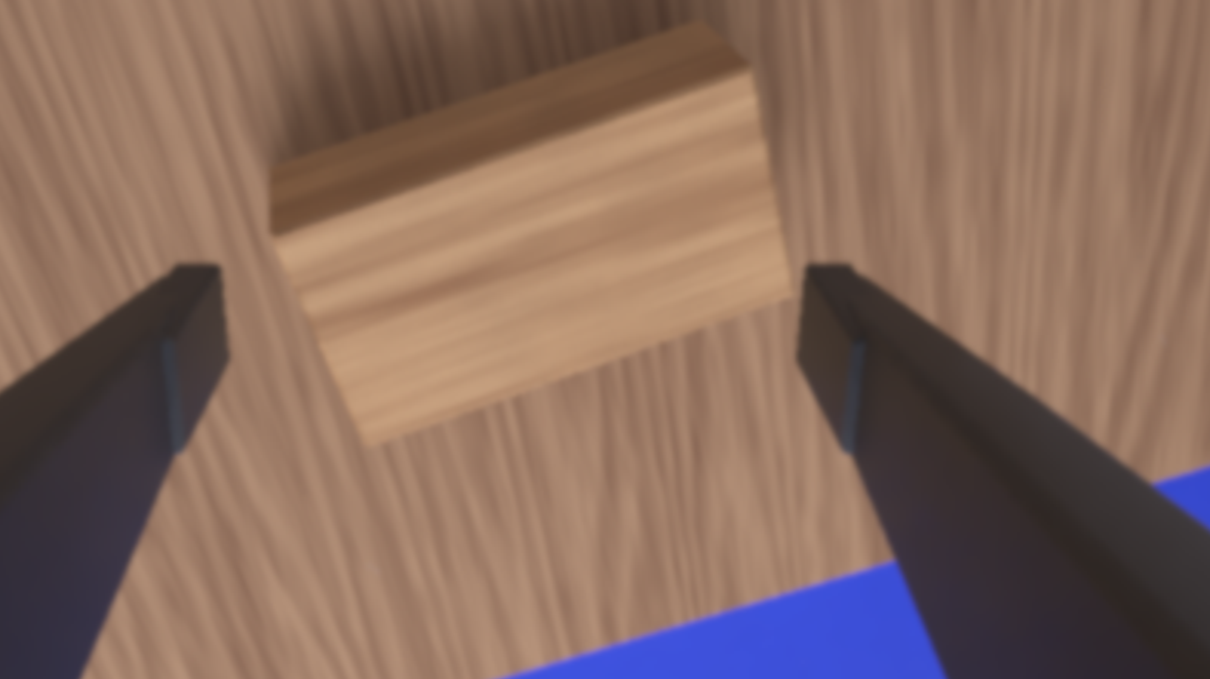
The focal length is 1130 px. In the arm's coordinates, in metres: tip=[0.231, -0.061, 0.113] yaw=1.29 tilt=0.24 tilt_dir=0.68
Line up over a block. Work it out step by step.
Block: pixel (532, 228)
Spot straight below the gripper: (409, 33)
Gap right in the image: about 0.022 m
Gap up in the image: about -0.034 m
Image right, in the arm's axes = (cos(yaw), sin(yaw)) = (cos(1.29), sin(1.29)) = (0.277, 0.961)
Image up, in the arm's axes = (-sin(yaw), cos(yaw)) = (-0.961, 0.277)
Move = gap right * image right + gap up * image up = 0.022 * (0.277, 0.961) + (-0.034) * (-0.961, 0.277) = (0.039, 0.012) m
Target = tip + move = (0.231, -0.061) + (0.039, 0.012) = (0.270, -0.049) m
Distance to move = sqrt(0.039^2 + 0.012^2) = 0.041 m
Lined up already (within 0.02 m)? 0.041 >= 0.02, so no
